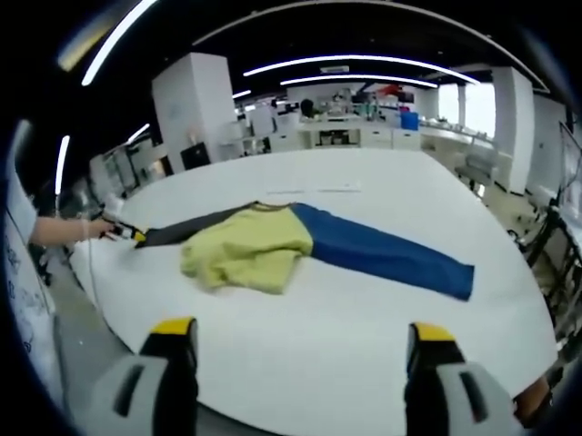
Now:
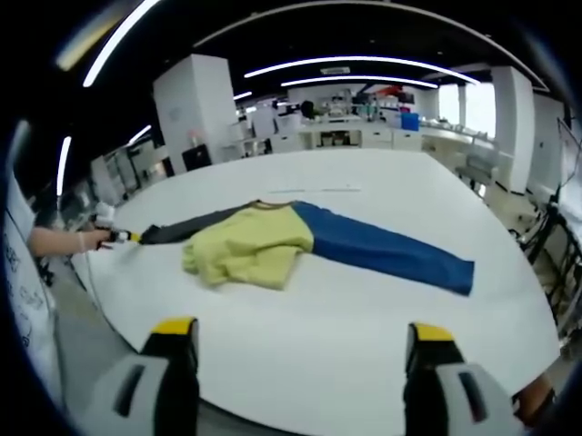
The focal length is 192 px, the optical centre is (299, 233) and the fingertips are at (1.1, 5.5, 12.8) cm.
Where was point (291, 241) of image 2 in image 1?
[290, 244]
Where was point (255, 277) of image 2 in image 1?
[254, 281]
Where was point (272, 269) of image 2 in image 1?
[271, 273]
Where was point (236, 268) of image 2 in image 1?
[235, 271]
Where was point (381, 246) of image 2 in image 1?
[380, 250]
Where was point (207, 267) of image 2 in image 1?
[205, 270]
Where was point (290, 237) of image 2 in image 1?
[289, 240]
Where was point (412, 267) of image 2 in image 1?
[411, 271]
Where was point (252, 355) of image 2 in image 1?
[251, 359]
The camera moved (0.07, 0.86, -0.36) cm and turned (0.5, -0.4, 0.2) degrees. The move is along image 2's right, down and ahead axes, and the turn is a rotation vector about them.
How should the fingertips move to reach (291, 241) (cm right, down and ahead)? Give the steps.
In image 1: (290, 244)
Lens distortion: small
Corrected for the turn = (290, 244) rotated by (-0.5, 0.4, -0.2) degrees = (291, 246)
Shift in y = 246 − 241 = 5 px, too small to triangulate
Depth ≈ 35.3 cm
Right of the camera = (x − centre x) × depth ÷ focal length = (291 − 299) × 35.3 ÷ 192 = -1.5 cm
Down from the camera = (y − centre y) × depth ÷ focal length = (241 − 233) × 35.3 ÷ 192 = 1.5 cm
From the fingertips = (right, down, depth) − fingertips = (-1.5, 1.5, 35.3) − (1.1, 5.5, 12.8) = (-2.6, -4.0, 22.5) cm
Between the fingers? no
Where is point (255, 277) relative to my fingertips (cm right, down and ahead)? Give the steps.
In image 1: (254, 281)
Lens distortion: small
Corrected for the turn = (254, 281) rotated by (-0.5, 0.4, -0.2) degrees = (255, 283)
Shift in y = 283 − 277 = 6 px, too small to triangulate
Depth ≈ 31.8 cm
Right of the camera ≈ -7.5 cm
Down from the camera ≈ 7.6 cm
From the fingertips = (right, down, depth) − fingertips = (-7.5, 7.6, 31.8) − (1.1, 5.5, 12.8) = (-8.6, 2.1, 19.0) cm
Between the fingers? no
